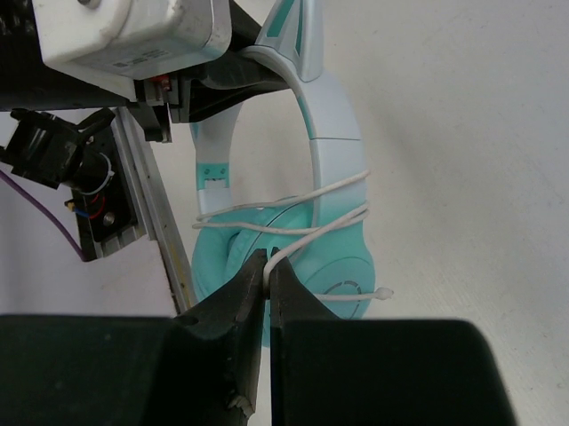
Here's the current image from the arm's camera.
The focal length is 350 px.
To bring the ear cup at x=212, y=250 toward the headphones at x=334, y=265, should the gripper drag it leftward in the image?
no
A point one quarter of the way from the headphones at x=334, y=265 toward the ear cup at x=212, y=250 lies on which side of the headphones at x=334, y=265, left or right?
left
